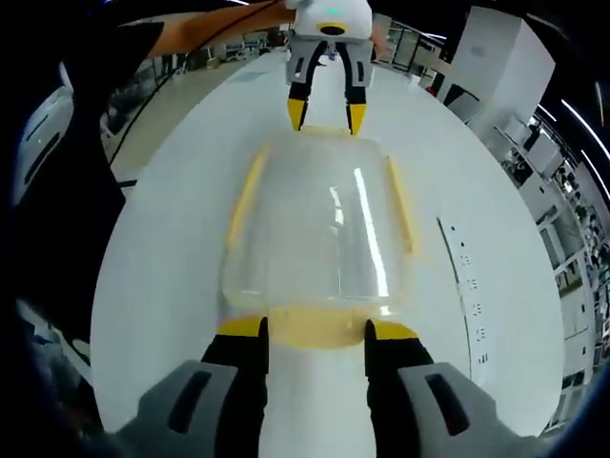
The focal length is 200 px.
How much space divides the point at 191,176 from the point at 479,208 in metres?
0.612

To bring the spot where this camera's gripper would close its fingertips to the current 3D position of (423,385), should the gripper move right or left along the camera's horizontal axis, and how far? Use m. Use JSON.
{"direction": "right", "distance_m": 0.024}

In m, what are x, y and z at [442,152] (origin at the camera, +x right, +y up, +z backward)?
(0.368, 0.233, -0.466)

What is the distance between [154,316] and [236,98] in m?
0.600

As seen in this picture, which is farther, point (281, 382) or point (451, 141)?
point (451, 141)

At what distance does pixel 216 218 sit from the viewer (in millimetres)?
255

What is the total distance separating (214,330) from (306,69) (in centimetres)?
31.3

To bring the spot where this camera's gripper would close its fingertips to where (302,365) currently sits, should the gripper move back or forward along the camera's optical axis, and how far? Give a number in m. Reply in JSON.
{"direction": "forward", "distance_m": 0.049}

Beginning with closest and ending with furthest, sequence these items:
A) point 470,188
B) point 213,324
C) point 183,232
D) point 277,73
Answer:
point 213,324 < point 183,232 < point 470,188 < point 277,73

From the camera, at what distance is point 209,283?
0.682ft

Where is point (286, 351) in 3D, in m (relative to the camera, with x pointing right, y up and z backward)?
(-0.031, -0.124, -0.183)

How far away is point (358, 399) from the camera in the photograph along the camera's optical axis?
0.522ft

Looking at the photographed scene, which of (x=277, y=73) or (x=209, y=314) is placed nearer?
(x=209, y=314)

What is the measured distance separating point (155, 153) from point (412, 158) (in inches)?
23.16

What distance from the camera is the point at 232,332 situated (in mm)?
83

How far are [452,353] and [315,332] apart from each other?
0.225m

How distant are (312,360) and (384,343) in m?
0.136

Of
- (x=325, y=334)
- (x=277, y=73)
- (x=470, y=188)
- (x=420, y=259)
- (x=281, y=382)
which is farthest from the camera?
(x=277, y=73)

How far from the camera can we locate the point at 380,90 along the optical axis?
714 mm

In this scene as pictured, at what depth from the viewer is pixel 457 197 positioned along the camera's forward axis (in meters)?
0.362

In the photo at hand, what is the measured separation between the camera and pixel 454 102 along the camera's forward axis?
1114 mm

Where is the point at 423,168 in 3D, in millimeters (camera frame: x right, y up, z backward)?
(243, 145, -391)

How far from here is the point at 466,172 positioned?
1.436 ft

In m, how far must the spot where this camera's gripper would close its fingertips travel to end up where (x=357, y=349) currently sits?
0.103

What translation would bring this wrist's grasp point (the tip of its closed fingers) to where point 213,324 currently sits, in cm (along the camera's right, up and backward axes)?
(-12.5, -4.6, -5.7)

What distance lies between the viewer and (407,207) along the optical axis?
314 mm

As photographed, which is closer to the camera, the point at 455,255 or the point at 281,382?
the point at 281,382
